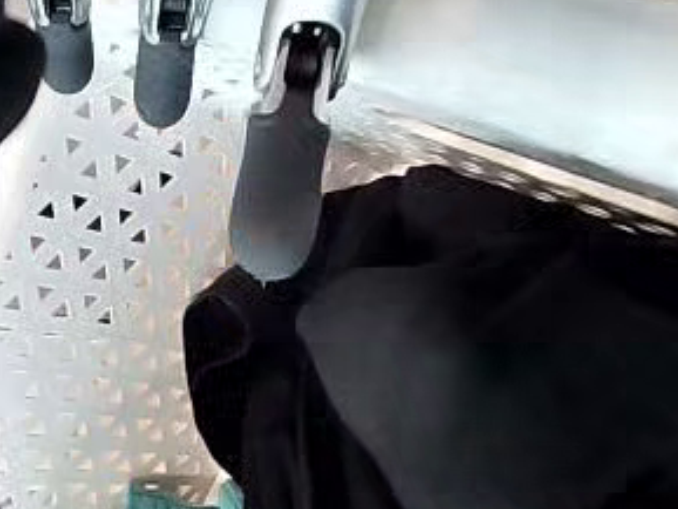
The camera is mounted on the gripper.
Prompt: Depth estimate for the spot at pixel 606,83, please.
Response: 11.7 centimetres

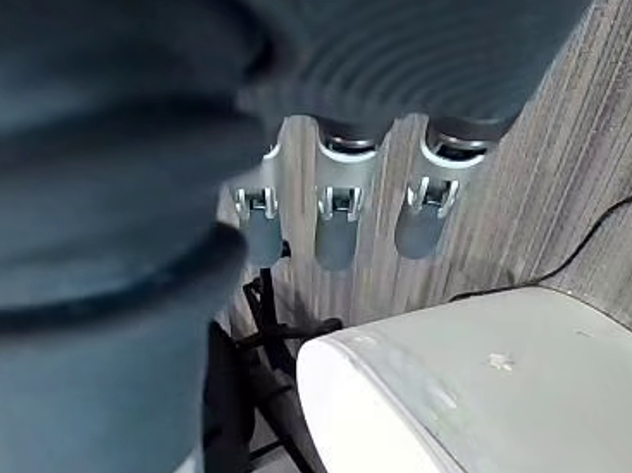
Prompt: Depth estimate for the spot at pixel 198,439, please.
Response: 7.3 centimetres

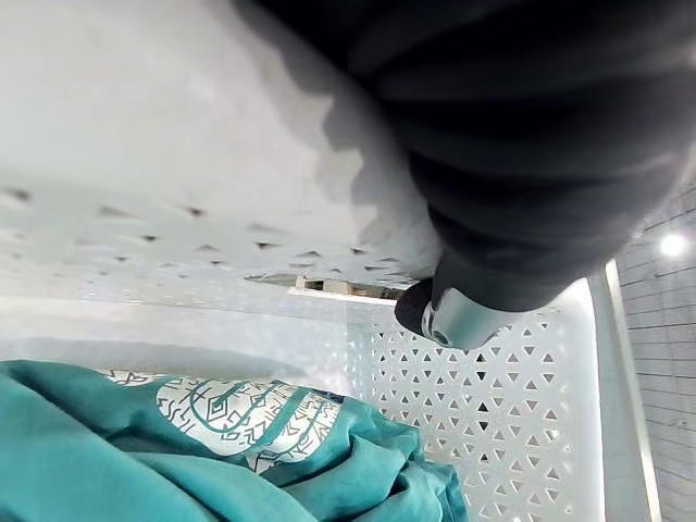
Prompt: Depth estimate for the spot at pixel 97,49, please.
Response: 3.7 centimetres

